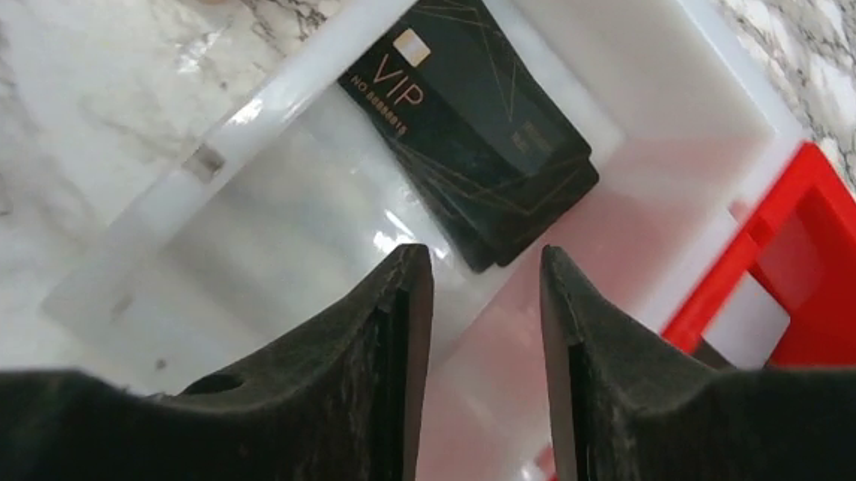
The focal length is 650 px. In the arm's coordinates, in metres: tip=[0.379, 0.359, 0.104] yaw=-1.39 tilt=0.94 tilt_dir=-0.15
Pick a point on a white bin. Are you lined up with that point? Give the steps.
White bin: pixel (244, 135)
Where the gripper would land if lowered vertically: (394, 229)
Error right in the image ≈ -0.051 m
Error up in the image ≈ 0.029 m
Image right, in the arm's axes = (cos(yaw), sin(yaw)) = (cos(-1.39), sin(-1.39)) = (0.180, -0.984)
Image up, in the arm's axes = (-sin(yaw), cos(yaw)) = (0.984, 0.180)
Move = error right × image right + error up × image up = -0.051 × (0.180, -0.984) + 0.029 × (0.984, 0.180) = (0.019, 0.055) m
New position = tip + move = (0.379, 0.359) + (0.019, 0.055) = (0.398, 0.414) m
Length of the move = √(0.019² + 0.055²) = 0.058 m
Lined up (within 0.02 m)? 0.058 ≥ 0.02, so no
